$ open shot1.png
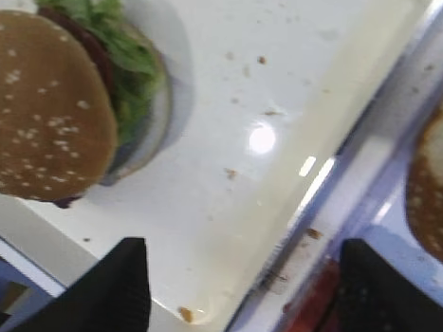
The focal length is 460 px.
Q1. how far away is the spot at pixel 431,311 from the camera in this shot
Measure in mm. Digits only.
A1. 83

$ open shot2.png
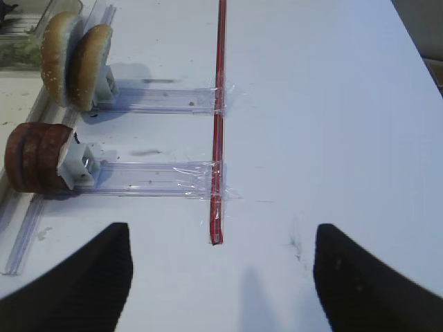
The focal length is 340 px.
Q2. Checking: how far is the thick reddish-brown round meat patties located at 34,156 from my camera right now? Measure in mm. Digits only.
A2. 282

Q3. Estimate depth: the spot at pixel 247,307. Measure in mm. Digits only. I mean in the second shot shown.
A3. 267

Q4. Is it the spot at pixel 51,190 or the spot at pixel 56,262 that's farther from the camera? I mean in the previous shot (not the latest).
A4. spot at pixel 56,262

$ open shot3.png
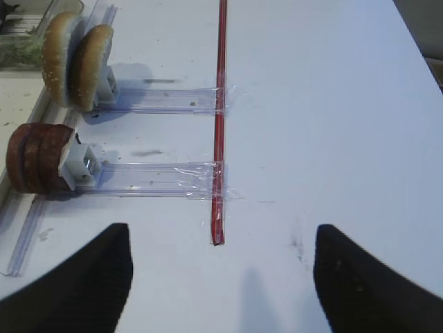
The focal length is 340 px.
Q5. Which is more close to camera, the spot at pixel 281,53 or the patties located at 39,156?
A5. patties located at 39,156

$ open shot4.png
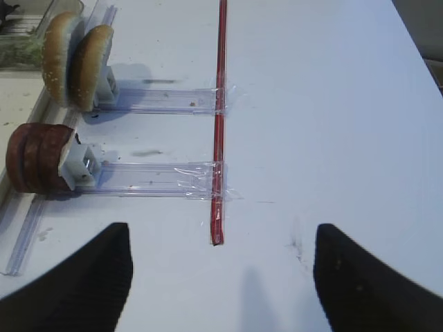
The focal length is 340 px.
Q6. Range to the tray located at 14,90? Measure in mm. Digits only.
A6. 405

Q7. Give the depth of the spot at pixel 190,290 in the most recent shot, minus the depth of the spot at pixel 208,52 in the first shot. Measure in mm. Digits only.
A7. 39

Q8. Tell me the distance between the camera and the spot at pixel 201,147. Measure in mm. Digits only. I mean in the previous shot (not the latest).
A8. 361

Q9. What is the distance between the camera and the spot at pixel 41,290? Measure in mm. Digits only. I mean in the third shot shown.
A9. 76

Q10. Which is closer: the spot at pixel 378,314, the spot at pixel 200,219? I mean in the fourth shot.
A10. spot at pixel 378,314

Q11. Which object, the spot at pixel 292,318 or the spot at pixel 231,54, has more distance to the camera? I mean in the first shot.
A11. spot at pixel 231,54

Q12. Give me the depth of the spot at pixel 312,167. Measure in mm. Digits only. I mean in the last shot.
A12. 348

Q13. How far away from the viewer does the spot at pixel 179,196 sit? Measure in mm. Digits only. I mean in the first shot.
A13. 263

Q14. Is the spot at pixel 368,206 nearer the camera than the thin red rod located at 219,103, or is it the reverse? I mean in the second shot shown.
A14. spot at pixel 368,206

